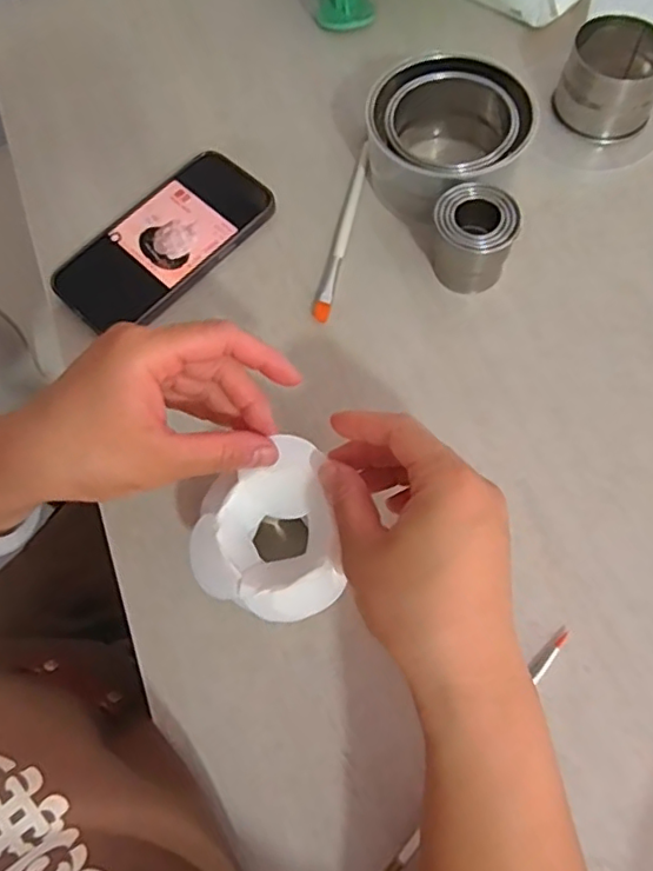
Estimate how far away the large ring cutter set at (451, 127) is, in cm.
46.8
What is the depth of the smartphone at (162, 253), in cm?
47.2
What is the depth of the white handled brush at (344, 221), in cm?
47.5
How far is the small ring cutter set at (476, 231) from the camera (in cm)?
44.0
